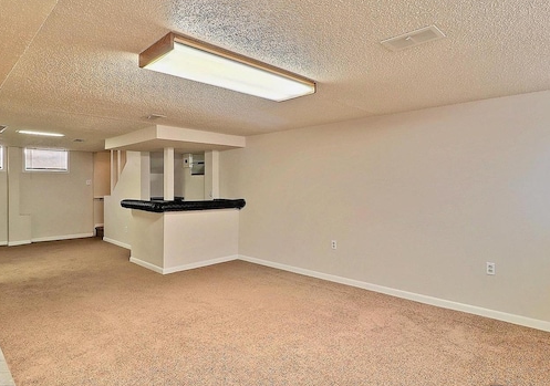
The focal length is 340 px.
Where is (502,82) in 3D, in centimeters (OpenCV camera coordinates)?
(185, -90, 292)

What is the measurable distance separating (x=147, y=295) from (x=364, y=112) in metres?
3.26

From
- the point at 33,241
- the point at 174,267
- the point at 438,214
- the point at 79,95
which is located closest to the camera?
the point at 79,95

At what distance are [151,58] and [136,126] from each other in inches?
113

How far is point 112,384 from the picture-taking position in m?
2.09

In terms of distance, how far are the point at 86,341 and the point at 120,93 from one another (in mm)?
2136

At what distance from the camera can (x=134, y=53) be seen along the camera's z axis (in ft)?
7.15

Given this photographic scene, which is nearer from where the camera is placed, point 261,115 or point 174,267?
point 261,115

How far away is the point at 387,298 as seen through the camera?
394cm

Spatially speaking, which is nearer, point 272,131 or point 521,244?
point 521,244

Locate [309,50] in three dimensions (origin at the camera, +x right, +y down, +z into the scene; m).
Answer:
(0.21, -0.88, 2.17)

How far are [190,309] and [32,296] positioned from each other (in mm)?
1876

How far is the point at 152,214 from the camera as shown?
5.13 meters

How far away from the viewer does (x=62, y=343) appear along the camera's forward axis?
2.62 meters

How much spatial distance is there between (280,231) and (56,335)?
3256 millimetres

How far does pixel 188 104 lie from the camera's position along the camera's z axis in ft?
11.5

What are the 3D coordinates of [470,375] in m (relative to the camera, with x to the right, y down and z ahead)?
(1.31, 1.23, 2.32)

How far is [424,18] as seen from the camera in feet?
5.93

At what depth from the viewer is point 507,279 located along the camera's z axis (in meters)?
3.32

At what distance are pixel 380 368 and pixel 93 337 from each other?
2.26 meters

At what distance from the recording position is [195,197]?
24.0ft

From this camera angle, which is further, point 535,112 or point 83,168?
point 83,168

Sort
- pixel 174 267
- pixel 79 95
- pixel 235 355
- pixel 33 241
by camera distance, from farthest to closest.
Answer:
pixel 33 241 → pixel 174 267 → pixel 79 95 → pixel 235 355
